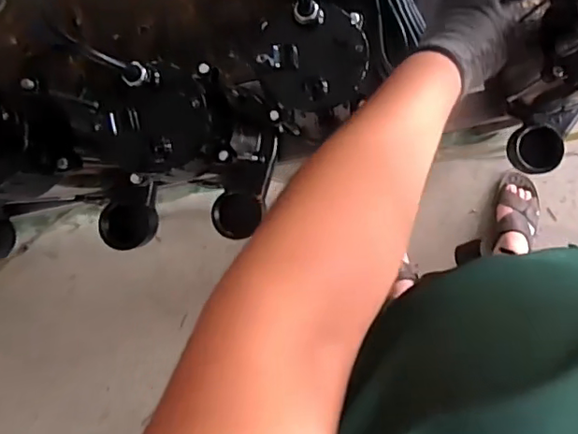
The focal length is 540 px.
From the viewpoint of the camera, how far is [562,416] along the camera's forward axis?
0.887 feet

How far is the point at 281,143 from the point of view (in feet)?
2.02

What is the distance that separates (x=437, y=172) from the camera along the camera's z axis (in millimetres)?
1334

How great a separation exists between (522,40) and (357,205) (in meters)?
0.35

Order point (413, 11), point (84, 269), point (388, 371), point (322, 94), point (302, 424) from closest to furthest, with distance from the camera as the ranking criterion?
point (302, 424)
point (388, 371)
point (322, 94)
point (413, 11)
point (84, 269)

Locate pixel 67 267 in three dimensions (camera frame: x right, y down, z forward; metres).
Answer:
(-0.518, 0.109, 1.405)

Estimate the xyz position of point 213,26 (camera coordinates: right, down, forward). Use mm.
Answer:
(-89, -229, 638)

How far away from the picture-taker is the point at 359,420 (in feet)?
1.05

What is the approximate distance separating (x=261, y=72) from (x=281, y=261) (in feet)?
0.58

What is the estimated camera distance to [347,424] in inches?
12.53

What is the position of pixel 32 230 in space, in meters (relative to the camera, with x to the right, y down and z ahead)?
(-0.639, 0.021, 1.482)

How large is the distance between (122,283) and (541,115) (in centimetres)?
116.7

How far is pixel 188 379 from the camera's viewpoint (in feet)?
0.90

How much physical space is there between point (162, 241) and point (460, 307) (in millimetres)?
1174

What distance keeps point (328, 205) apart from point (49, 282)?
128.8 cm

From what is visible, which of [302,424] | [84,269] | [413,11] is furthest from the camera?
[84,269]

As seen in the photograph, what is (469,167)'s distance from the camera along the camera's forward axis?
1.34m

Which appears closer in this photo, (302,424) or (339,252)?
(302,424)

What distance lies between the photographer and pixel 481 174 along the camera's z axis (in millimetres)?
1338

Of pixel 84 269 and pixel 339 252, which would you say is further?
pixel 84 269

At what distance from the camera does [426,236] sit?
134.2cm

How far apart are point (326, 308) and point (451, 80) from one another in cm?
22.1
